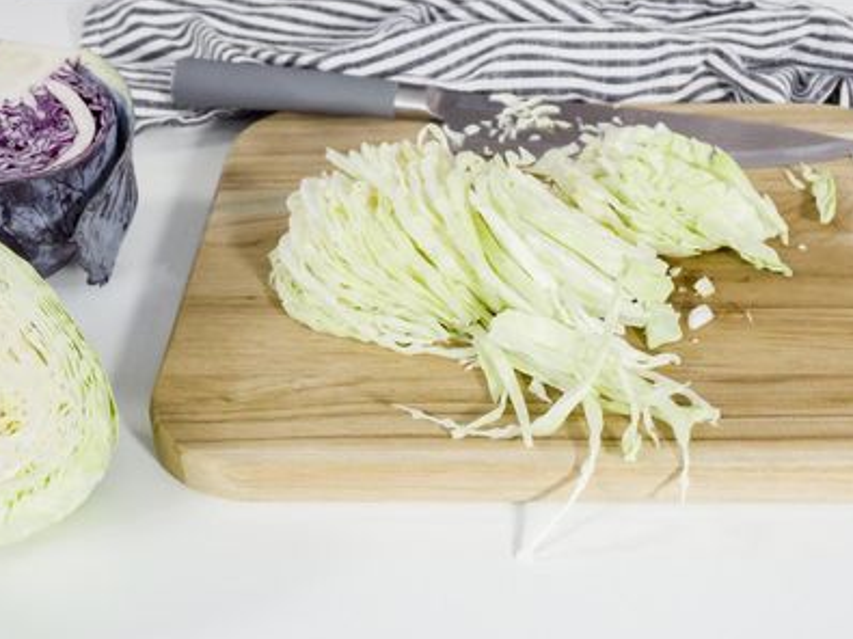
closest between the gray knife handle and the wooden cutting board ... the wooden cutting board
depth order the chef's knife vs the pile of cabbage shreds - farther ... the chef's knife
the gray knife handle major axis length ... 12.2 centimeters
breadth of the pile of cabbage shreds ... 22.3 centimeters
